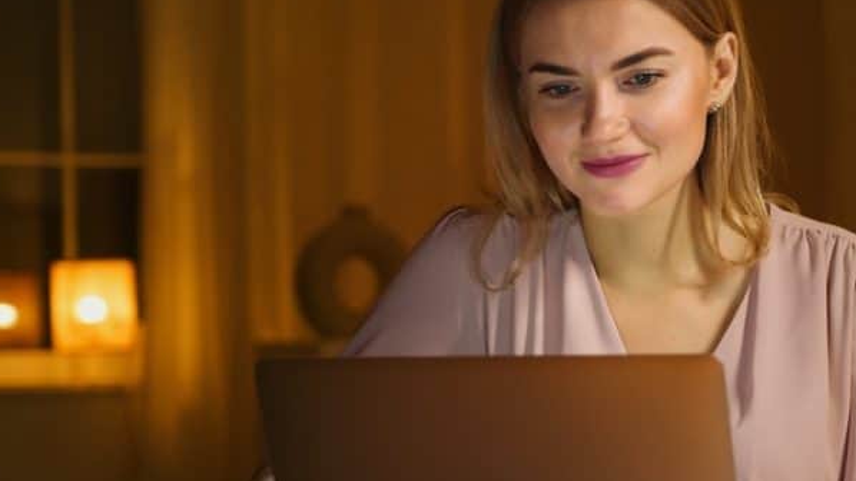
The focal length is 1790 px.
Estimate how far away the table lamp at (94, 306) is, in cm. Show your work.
Endpoints: (94, 258), (93, 353)
Real size ≈ 25.2 cm
Size in the image = √((94 - 93)² + (353 - 258)²) = 95 px
Distance = focal length × real size / size in the image = 1790 × 25.2 / 95 = 474.8 cm
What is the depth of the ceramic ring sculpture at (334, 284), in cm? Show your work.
Endpoints: (383, 222), (305, 324)
Real size ≈ 33.3 cm
Size in the image = √((383 - 305)² + (324 - 222)²) = 128 px
Distance = focal length × real size / size in the image = 1790 × 33.3 / 128 = 465.7 cm
